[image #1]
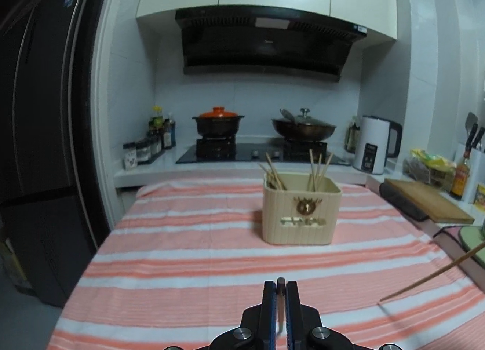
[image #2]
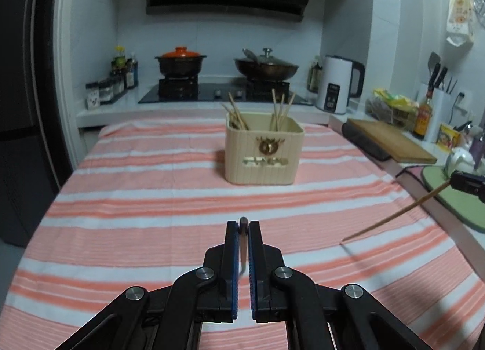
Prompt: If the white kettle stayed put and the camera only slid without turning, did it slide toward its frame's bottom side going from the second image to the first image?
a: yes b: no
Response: b: no

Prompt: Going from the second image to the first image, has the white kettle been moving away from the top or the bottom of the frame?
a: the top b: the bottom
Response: a: the top

